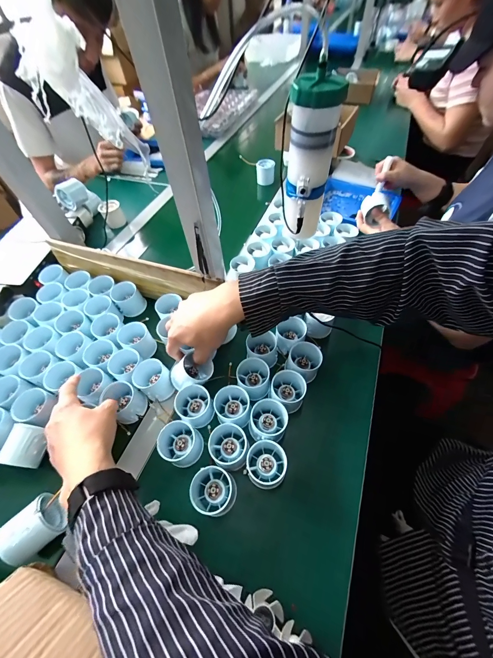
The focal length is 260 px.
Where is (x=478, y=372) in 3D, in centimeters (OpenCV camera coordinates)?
(59.8, 11.1, 68.3)

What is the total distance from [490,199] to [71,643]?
82.2cm

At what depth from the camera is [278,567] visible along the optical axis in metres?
0.339

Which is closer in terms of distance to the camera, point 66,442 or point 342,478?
point 66,442

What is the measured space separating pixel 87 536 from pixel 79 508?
3.0 cm

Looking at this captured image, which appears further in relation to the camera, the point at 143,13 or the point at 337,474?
the point at 337,474

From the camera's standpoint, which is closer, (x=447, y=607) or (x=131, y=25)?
(x=131, y=25)

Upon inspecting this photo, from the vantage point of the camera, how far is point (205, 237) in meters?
0.390

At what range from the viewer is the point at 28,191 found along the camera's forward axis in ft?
1.513

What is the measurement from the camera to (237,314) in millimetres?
335

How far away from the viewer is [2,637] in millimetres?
230

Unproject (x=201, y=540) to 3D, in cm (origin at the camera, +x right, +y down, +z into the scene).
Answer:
(-5.8, 27.1, 33.9)

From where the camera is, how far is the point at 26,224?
656 mm

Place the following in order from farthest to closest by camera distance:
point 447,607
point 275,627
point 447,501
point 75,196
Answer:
point 75,196, point 447,501, point 447,607, point 275,627

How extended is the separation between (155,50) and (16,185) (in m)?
0.393

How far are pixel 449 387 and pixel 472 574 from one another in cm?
51.0

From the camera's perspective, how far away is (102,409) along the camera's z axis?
1.152 feet

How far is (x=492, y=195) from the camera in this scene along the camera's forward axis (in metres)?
0.480

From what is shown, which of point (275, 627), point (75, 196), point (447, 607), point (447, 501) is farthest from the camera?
point (75, 196)

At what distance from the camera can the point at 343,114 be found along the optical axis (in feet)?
2.691

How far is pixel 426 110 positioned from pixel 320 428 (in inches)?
56.00

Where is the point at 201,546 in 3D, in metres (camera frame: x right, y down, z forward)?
(-0.057, 0.275, 0.334)

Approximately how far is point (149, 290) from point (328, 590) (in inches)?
21.69
